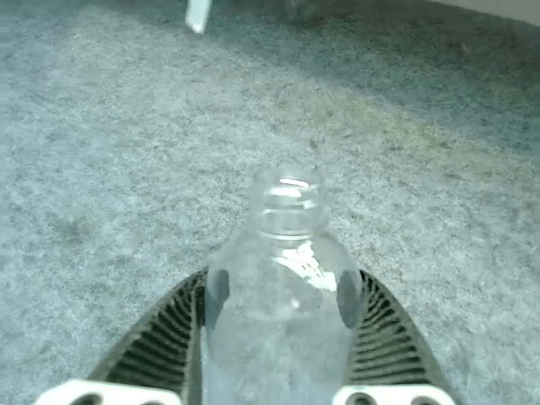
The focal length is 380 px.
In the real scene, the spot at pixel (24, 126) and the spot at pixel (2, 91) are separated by six centimetres, point to point.
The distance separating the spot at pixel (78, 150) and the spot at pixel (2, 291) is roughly eleven centimetres.
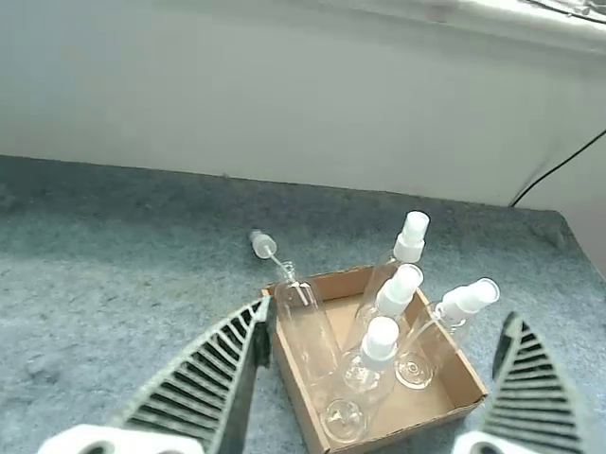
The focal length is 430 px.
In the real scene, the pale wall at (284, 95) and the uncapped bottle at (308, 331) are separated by twenty-seven centimetres, point to point.
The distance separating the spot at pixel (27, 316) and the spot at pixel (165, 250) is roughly thirteen centimetres.
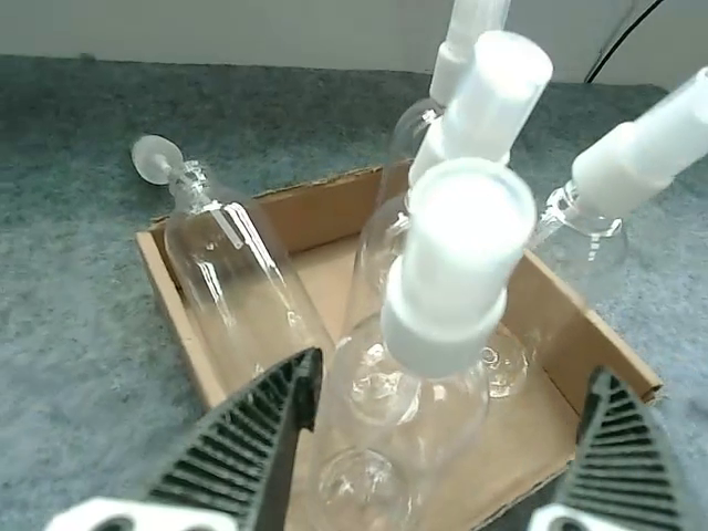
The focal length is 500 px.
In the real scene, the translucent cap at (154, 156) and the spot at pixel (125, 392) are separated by twelve centimetres, point to point.
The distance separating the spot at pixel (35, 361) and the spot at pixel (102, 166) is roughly twelve centimetres.
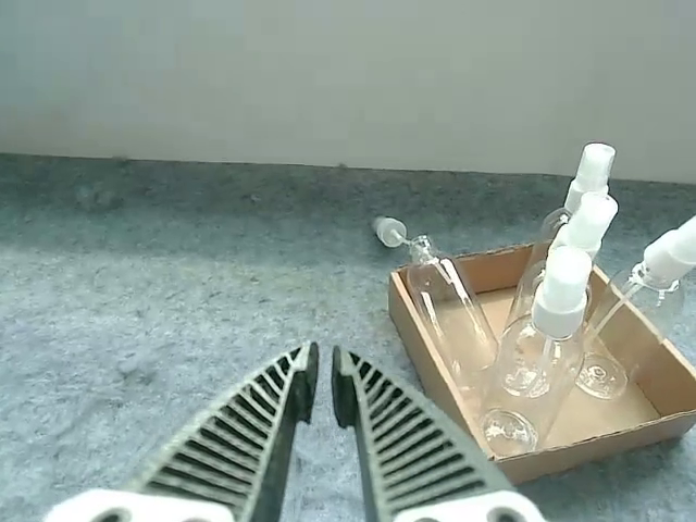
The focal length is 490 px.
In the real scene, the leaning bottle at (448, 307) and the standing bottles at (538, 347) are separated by nine centimetres, point to point.
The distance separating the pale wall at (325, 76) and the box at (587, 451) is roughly thirty-nine centimetres.
